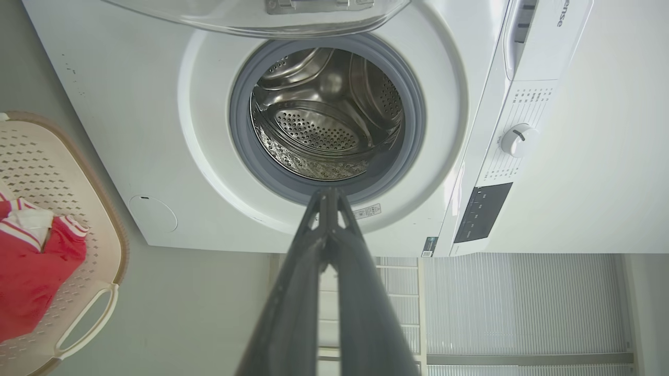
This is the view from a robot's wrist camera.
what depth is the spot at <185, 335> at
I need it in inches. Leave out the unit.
32.7
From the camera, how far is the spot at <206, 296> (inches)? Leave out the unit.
37.8
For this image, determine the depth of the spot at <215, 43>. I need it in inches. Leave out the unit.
15.5
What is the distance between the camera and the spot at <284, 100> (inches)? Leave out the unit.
32.4
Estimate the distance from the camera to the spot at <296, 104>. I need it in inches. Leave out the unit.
32.6
